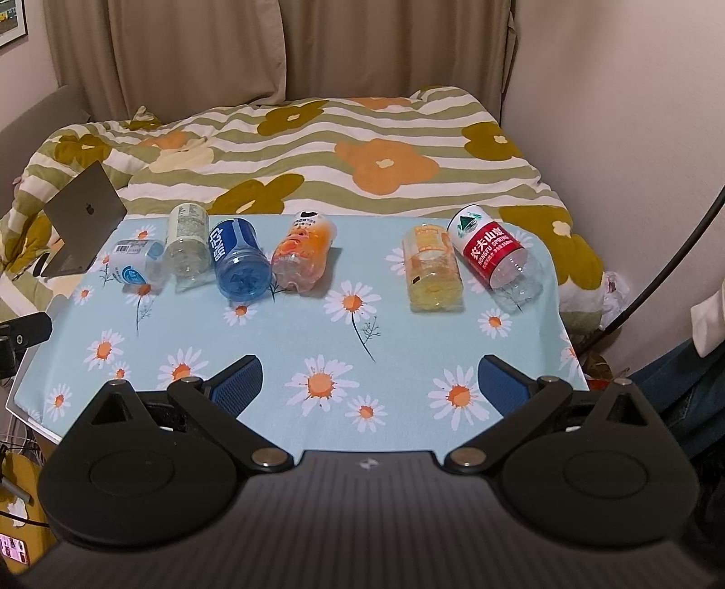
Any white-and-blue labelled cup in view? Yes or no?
yes

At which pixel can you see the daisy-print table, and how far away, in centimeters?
x=281, y=335, 34.7 centimetres

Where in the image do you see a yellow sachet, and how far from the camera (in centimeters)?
no yellow sachet in this image

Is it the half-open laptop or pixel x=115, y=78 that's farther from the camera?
pixel x=115, y=78

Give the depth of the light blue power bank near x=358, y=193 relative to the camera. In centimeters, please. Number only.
not in frame

